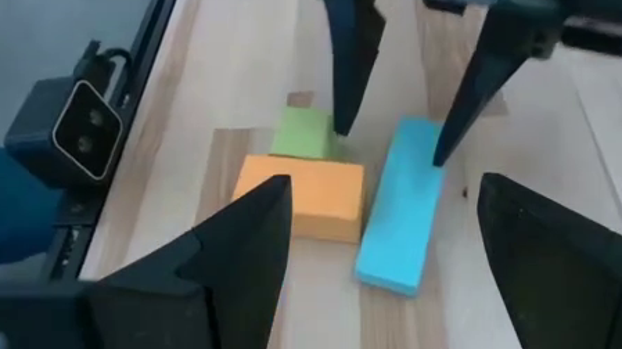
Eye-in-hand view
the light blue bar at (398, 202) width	3 cm.
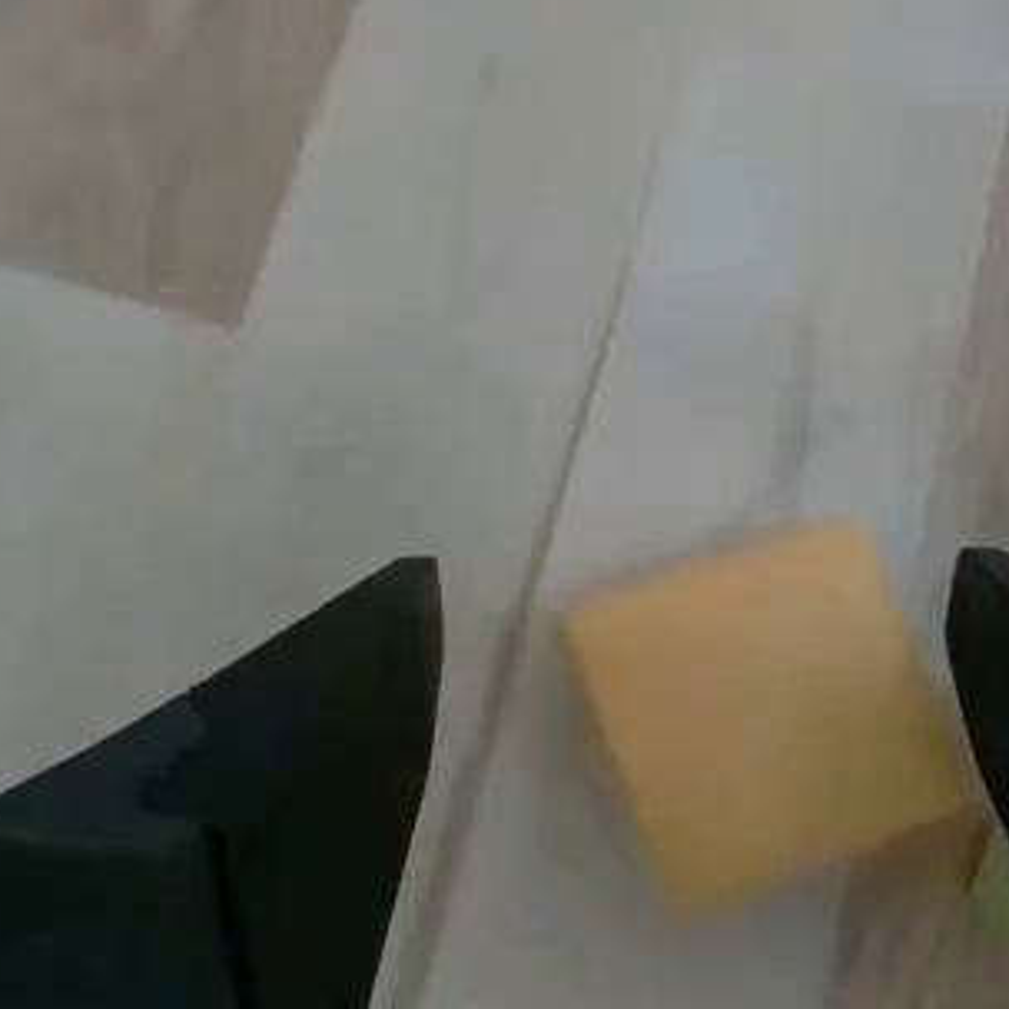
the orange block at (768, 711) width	4 cm.
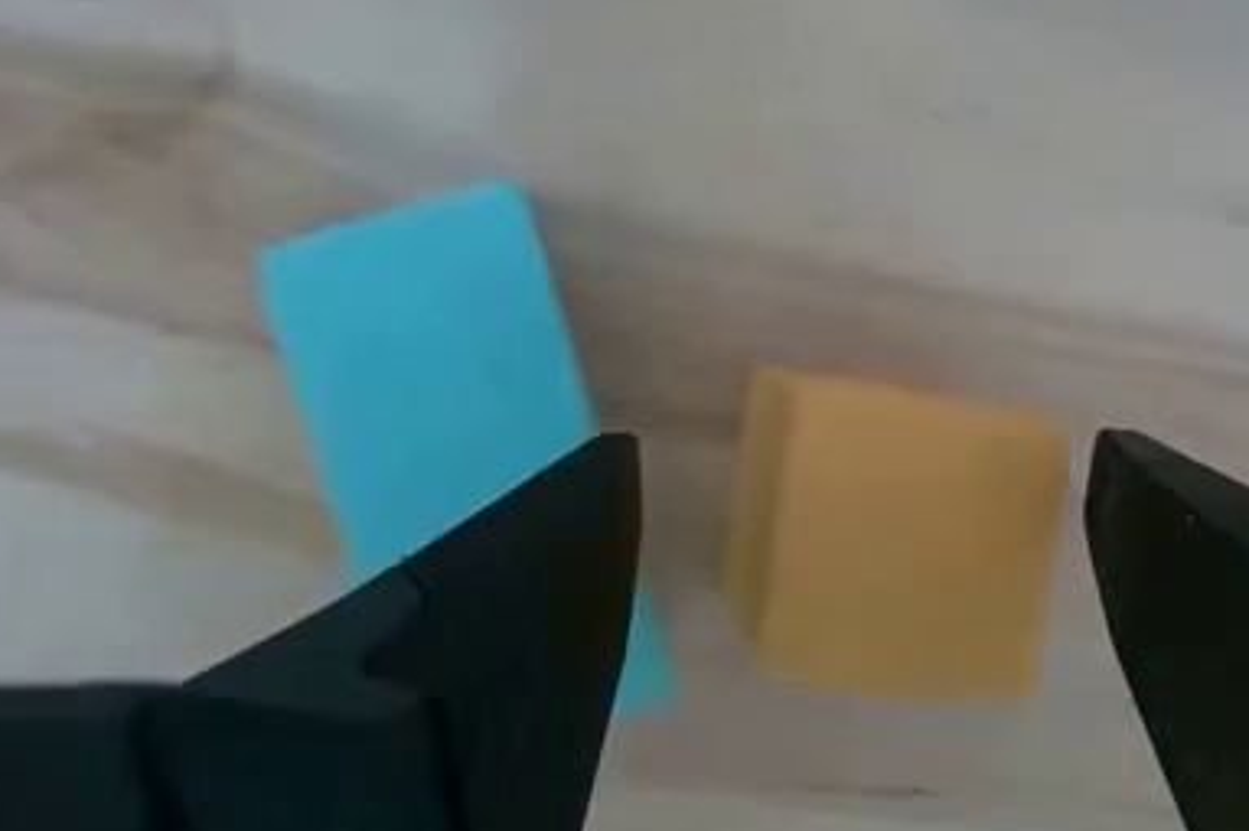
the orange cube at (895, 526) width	4 cm.
